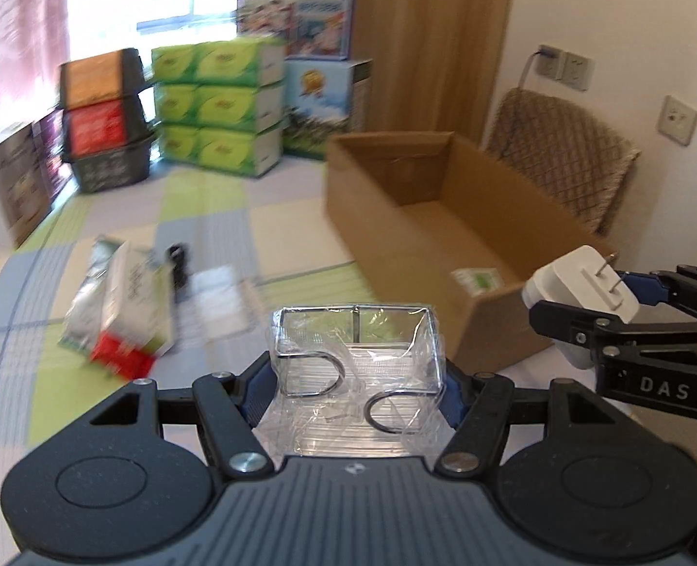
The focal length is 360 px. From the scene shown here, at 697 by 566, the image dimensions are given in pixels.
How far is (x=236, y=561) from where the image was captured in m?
0.038

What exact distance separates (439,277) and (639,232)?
706mm

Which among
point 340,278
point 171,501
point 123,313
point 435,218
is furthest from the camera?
point 435,218

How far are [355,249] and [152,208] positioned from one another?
35.6 cm

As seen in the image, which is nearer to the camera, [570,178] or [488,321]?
[488,321]

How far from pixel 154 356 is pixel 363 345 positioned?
0.279 meters

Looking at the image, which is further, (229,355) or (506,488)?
(229,355)

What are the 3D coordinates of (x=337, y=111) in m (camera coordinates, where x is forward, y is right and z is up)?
(0.621, -0.022, 0.318)

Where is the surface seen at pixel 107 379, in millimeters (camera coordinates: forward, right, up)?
(300, -245, -100)

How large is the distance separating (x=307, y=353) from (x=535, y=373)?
31.3cm

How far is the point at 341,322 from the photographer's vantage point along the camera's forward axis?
15.3 centimetres

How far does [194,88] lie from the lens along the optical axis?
0.541 meters

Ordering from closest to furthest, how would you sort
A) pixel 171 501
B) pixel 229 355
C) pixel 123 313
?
pixel 171 501 → pixel 123 313 → pixel 229 355

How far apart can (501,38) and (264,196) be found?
0.841m

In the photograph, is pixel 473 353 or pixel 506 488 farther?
pixel 473 353

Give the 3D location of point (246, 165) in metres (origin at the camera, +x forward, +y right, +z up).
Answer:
(0.607, -0.183, 0.210)

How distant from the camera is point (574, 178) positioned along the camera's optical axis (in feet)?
2.296

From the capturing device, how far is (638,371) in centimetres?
9.7

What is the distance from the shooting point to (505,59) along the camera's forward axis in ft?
2.746

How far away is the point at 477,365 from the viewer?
0.314 meters

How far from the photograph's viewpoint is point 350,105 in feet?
2.018

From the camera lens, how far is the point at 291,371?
0.138 metres

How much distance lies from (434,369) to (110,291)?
13.06 inches
